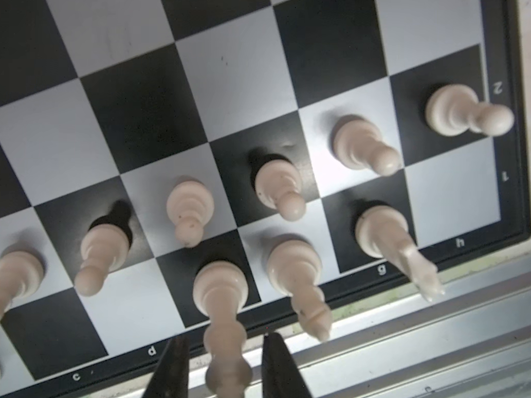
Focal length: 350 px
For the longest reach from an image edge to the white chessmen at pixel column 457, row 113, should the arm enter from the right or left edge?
left
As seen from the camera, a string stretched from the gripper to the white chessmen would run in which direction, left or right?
right
